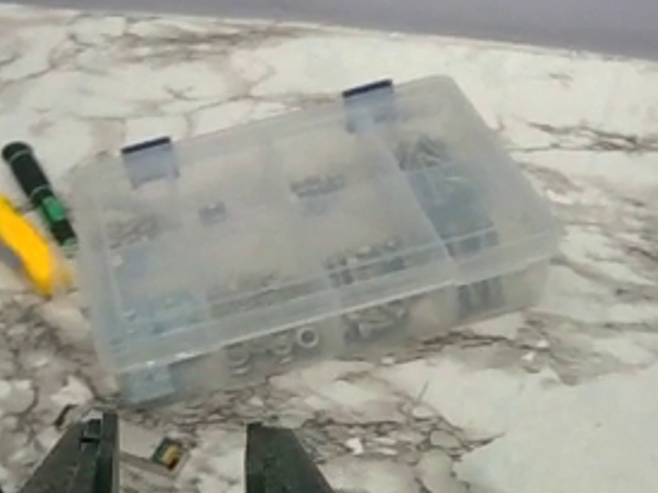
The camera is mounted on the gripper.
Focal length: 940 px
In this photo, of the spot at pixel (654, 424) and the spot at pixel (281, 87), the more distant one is the spot at pixel (281, 87).
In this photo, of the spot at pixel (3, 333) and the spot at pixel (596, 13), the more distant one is the spot at pixel (596, 13).
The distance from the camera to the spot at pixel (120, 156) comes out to 46.5 cm.
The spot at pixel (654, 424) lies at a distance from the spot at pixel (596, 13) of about 28.6 cm.
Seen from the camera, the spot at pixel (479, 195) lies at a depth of 42.7 cm.
